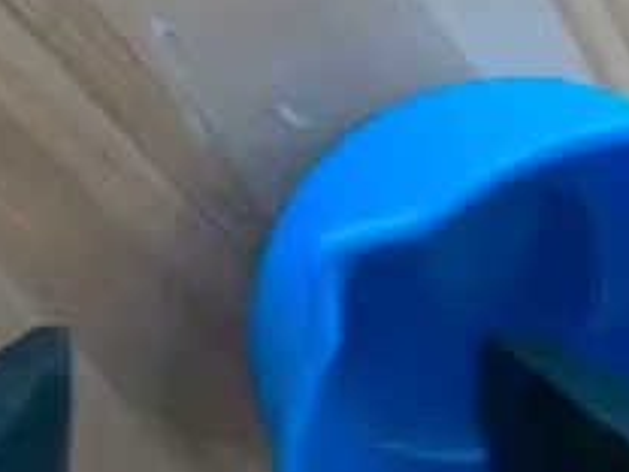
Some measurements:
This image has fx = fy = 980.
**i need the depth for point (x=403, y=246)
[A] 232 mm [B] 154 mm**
B

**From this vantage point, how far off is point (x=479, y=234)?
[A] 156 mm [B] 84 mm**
A

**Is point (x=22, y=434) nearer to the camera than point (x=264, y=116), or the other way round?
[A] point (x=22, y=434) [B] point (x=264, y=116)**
A

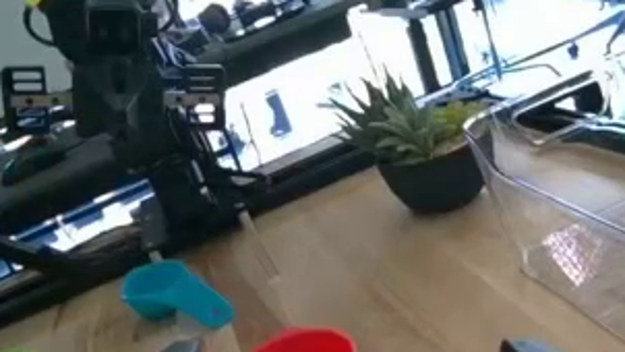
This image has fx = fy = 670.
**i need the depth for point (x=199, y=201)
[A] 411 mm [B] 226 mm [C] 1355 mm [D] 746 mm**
D

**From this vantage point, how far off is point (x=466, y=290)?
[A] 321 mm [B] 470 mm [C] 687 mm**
B

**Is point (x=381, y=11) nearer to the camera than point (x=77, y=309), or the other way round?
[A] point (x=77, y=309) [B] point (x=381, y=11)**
A

